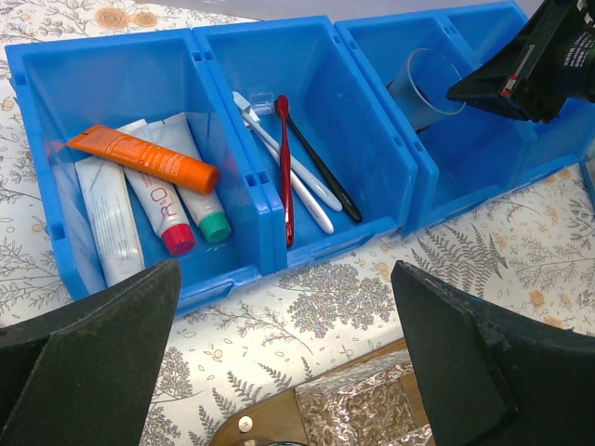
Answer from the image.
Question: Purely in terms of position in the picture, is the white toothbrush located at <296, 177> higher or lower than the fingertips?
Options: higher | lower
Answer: higher

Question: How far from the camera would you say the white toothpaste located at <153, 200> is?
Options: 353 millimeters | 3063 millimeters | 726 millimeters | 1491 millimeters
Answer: 353 millimeters

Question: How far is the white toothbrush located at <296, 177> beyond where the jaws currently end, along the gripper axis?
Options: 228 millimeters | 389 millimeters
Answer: 228 millimeters

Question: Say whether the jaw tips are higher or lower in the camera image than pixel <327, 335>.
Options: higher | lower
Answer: higher

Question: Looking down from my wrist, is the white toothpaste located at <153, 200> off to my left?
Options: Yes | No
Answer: Yes

